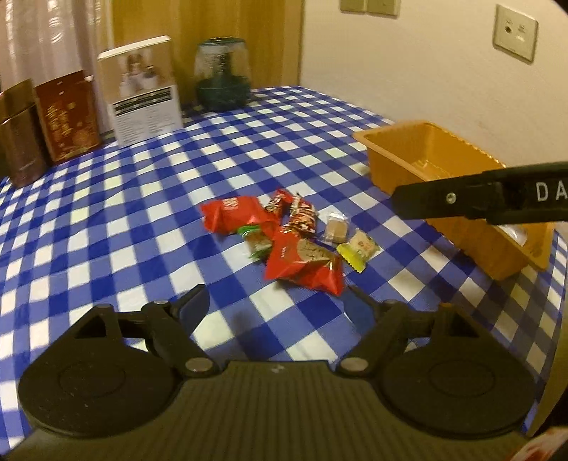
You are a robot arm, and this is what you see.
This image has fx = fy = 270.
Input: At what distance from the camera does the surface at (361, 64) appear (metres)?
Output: 0.537m.
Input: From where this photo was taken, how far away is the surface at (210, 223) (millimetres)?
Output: I'd estimate 247mm.
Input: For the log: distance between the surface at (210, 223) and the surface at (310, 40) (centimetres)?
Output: approx 66.5cm
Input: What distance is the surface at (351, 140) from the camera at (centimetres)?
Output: Around 44.5cm.
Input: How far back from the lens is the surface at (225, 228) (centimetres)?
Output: The depth is 25.9cm.
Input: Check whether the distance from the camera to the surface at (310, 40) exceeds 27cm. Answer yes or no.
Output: yes
